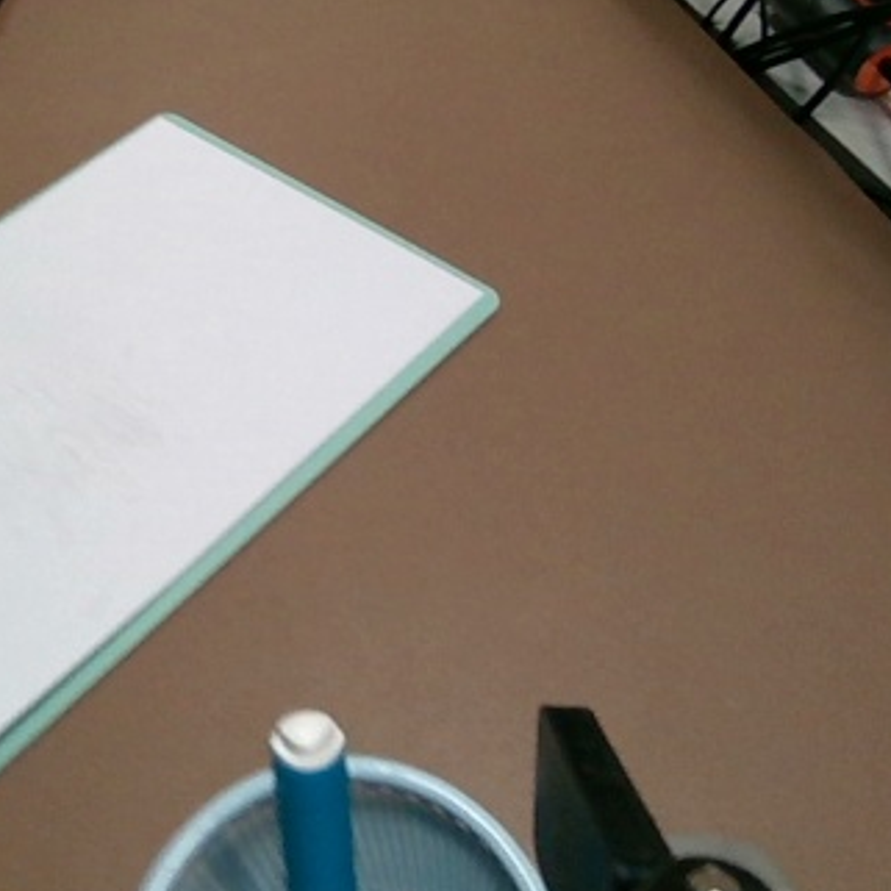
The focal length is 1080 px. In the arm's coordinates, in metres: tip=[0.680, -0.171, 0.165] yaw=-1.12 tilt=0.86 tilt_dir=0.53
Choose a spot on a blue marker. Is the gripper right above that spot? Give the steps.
Blue marker: at (315, 875)
Spot straight below the gripper: (287, 880)
Gap right in the picture ≈ 0.006 m
Gap up in the picture ≈ 0.001 m
Picture right, in the arm's axes = (cos(yaw), sin(yaw)) = (cos(-1.12), sin(-1.12)) = (0.436, -0.900)
Picture up, in the arm's axes = (-sin(yaw), cos(yaw)) = (0.900, 0.436)
Move = gap right * picture right + gap up * picture up = 0.006 * (0.436, -0.900) + 0.001 * (0.900, 0.436) = (0.004, -0.005) m
Goal = tip + move = (0.680, -0.171) + (0.004, -0.005) = (0.684, -0.176) m
Length of the move = sqrt(0.004^2 + (-0.005)^2) = 0.006 m
Lined up (within 0.02 m)? 0.006 < 0.02, so yes
